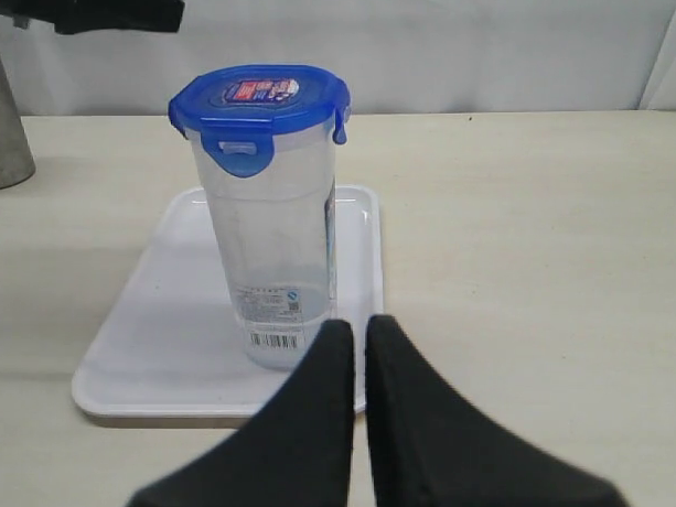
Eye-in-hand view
Does this frame include the container?
Answer: yes
distance from camera to the tumbler at (2,120)? Report lengths in cm.
Answer: 53.9 cm
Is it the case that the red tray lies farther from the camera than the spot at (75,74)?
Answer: red tray not visible
How far back from the lens is the tray at (151,319)? Report lengths in cm.
Answer: 40.4 cm
checking depth order, the spot at (149,193) or the spot at (559,260) nearer the camera?
Answer: the spot at (559,260)
Estimate the distance between the camera and the lid. Report lengths in cm.
Answer: 25.0 cm
